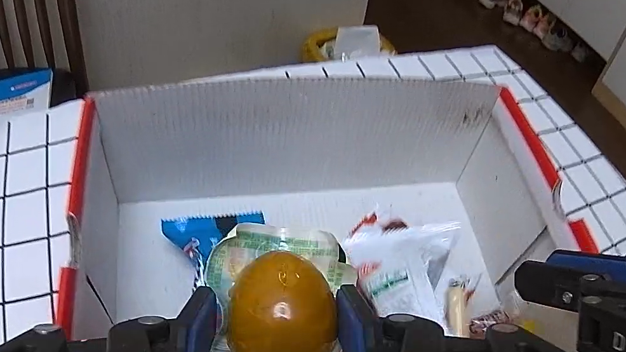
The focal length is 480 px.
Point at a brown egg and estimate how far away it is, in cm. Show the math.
Location: (282, 320)
Edges: (230, 313), (337, 325)
Size in pixels = √((337 - 230)² + (325 - 313)²) = 108 px
Physical size ≈ 3.0 cm
Depth = focal length · physical size / size in pixels = 480 · 3.0 / 108 = 13.3 cm
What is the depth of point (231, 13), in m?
1.134
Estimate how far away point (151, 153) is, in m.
0.302
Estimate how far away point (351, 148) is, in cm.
32.9
